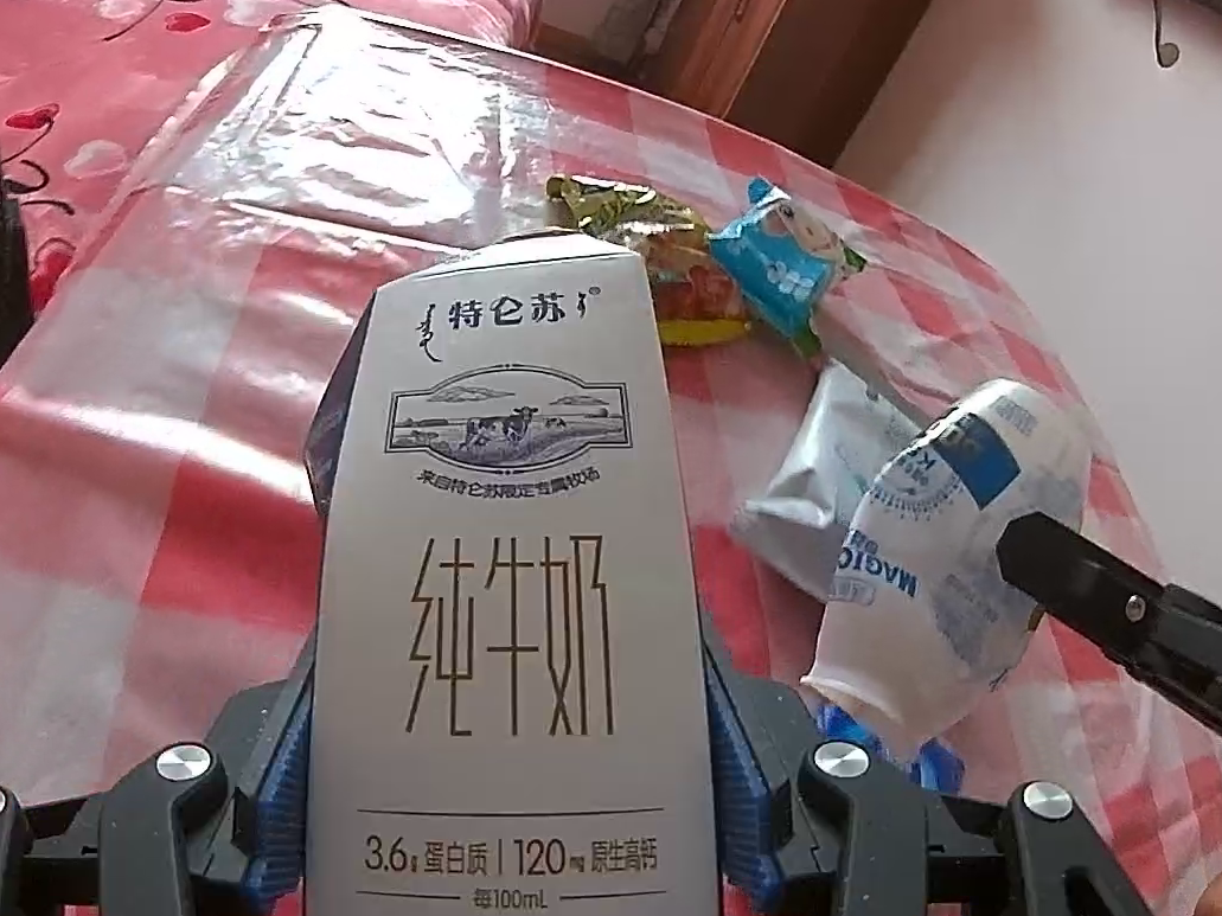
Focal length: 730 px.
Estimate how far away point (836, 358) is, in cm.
29.8
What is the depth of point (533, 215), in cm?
30.6
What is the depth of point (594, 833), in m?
0.082
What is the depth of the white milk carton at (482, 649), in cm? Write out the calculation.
Actual size ~ 5.3 cm
Opposite edges: (313, 663), (703, 632)
Apparent size = sqrt((703 - 313)**2 + (663 - 632)**2) = 391 px
Depth = focal length * actual size / apparent size = 730 * 5.3 / 391 = 9.9 cm
